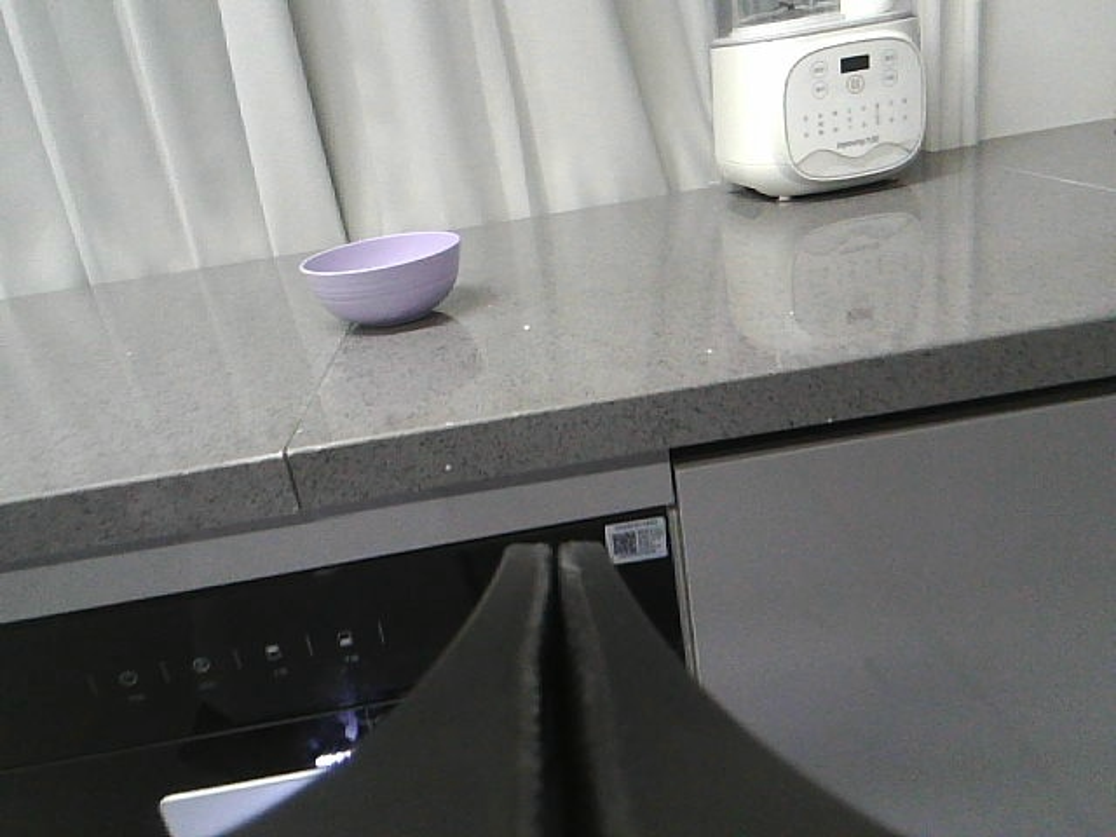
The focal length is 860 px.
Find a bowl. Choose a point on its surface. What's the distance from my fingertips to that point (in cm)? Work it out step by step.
Where the fingertips would meet: at (556, 605), depth ≈ 12.0 cm
Bowl: at (386, 279), depth ≈ 66.7 cm
Forward = object depth − fingertip depth = 66.7 − 12.0 = 54.7 cm
Right of the fingertips ≈ -13.1 cm
Down from the fingertips ≈ -11.6 cm
Total distance = √(forward² + right² + down²) = √(54.7² + (-13.1)² + (-11.6)²) = 57.4 cm
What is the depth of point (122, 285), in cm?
106.0
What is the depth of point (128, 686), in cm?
57.0
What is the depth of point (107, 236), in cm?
107.9
